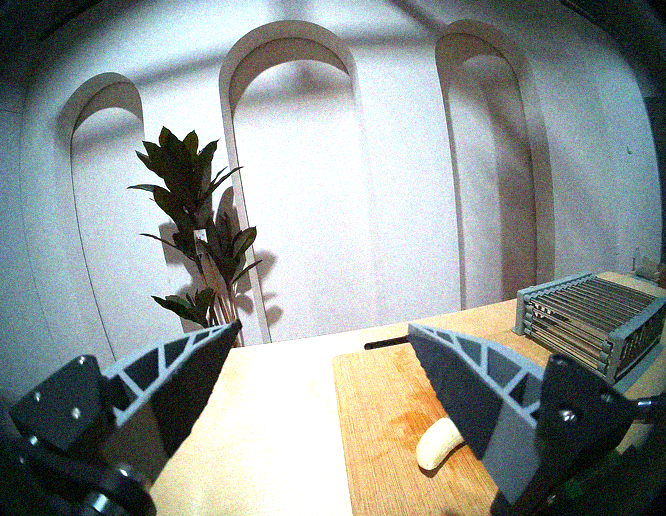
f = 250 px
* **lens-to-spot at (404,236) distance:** 1.5 m
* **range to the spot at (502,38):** 1.4 m
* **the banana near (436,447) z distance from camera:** 0.2 m
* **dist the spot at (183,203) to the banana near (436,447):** 1.4 m
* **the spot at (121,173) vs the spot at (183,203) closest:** the spot at (183,203)
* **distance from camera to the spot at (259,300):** 1.6 m
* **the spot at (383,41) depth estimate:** 1.3 m
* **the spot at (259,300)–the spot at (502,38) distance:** 2.5 m
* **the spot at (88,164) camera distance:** 1.5 m
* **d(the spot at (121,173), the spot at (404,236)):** 1.9 m
